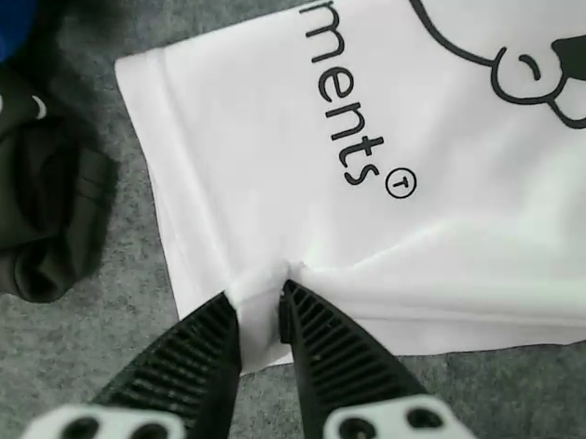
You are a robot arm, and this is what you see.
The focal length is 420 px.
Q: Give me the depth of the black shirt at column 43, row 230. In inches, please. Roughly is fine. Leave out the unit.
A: 6
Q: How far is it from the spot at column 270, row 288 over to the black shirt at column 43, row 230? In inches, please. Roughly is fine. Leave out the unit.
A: 4
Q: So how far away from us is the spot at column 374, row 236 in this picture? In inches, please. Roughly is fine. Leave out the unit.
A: 6
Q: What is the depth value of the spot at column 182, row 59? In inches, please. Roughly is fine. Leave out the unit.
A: 6
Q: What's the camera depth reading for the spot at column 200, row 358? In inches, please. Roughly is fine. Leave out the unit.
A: 4
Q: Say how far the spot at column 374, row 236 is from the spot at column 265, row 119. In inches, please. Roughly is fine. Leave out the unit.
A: 2
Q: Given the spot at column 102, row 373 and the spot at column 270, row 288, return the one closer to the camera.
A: spot at column 270, row 288
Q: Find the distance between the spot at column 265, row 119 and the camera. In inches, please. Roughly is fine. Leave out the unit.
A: 6
